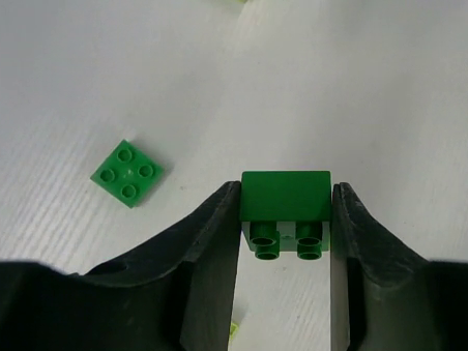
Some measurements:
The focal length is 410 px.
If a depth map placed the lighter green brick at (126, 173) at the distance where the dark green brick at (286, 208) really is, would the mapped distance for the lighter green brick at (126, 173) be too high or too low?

too low

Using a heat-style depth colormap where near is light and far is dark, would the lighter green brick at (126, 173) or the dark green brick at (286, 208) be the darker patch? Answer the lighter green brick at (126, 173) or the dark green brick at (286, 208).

the lighter green brick

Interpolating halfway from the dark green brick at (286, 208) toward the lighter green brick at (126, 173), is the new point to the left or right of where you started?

left

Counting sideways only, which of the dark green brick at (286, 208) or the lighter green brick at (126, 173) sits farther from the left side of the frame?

the dark green brick

